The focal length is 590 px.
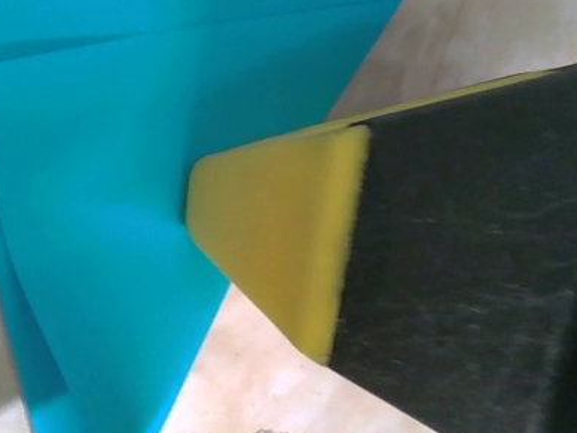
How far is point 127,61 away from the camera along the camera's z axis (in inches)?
3.81

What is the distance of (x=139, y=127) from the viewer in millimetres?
101

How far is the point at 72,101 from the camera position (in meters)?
0.091

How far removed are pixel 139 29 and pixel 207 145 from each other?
0.081ft

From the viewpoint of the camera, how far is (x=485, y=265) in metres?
0.077

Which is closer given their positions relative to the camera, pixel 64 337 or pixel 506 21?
pixel 64 337

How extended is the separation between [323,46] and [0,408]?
9.5 centimetres

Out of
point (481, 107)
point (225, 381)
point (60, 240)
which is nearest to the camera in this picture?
point (481, 107)

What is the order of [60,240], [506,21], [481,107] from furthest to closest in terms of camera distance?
1. [506,21]
2. [60,240]
3. [481,107]

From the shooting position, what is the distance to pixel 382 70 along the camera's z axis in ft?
0.460

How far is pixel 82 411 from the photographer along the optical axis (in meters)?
0.105

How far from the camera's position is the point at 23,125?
8.7 centimetres

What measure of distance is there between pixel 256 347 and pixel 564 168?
0.260 feet

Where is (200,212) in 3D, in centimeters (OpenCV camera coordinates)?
(-1.6, -0.1, 10.6)

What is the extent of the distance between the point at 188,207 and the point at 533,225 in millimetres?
59

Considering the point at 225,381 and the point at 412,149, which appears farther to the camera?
the point at 225,381

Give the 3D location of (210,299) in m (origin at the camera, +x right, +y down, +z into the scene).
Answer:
(-0.016, 0.017, 0.120)

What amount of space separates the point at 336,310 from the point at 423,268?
0.012 m

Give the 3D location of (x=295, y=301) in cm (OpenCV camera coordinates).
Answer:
(0.1, 1.2, 8.3)

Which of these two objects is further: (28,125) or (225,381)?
(225,381)

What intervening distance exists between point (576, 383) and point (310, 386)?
79 millimetres

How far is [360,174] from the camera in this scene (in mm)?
76

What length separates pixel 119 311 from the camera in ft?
0.348
